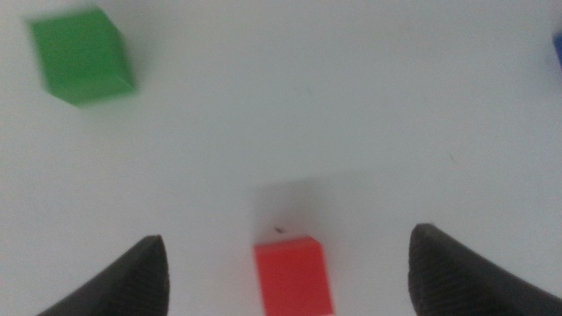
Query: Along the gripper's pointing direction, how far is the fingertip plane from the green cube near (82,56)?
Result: Something like 18.9 centimetres.
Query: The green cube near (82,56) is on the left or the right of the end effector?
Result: For the green cube near (82,56), it's left.
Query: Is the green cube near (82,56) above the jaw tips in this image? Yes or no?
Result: Yes.
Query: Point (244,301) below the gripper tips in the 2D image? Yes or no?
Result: Yes.
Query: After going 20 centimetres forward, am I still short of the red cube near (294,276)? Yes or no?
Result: no
